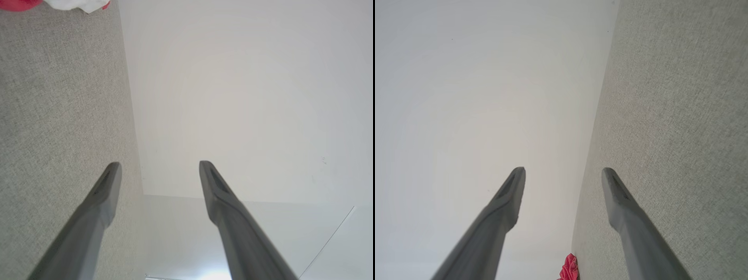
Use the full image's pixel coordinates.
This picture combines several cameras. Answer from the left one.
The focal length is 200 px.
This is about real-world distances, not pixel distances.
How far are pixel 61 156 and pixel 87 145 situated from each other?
53 mm

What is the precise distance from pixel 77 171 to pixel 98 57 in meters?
0.161

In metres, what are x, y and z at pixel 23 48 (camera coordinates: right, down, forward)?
(-0.119, -0.067, 0.126)

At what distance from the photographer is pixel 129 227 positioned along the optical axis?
399mm

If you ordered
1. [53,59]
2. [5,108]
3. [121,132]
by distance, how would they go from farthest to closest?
[121,132], [53,59], [5,108]

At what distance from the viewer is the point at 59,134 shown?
0.167 meters

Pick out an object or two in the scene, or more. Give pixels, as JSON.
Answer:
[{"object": "jersey", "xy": [67, 2]}]

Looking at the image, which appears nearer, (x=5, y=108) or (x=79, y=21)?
(x=5, y=108)

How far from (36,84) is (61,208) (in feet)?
0.367

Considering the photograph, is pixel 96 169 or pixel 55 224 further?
pixel 96 169

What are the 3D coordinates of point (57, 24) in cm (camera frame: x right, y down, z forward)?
(-12.0, -10.8, 16.4)

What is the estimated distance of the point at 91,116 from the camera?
0.236 metres

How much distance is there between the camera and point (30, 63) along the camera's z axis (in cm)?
13.3

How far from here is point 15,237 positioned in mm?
124

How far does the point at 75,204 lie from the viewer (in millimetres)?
194

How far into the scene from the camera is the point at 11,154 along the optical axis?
119mm

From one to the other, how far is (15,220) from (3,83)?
0.096m

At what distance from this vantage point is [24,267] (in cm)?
13.2
